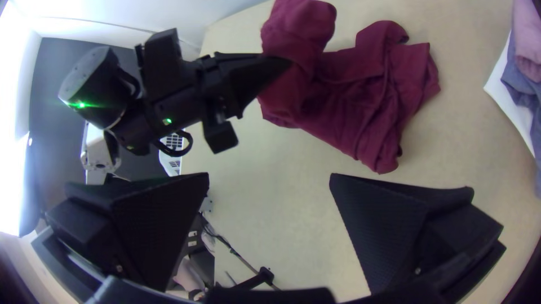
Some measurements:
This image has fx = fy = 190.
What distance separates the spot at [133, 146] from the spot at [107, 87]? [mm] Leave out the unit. 71
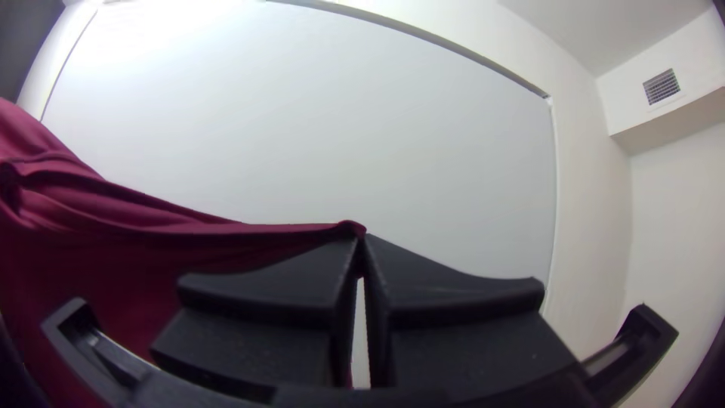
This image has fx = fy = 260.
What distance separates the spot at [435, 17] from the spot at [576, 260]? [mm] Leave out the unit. 934
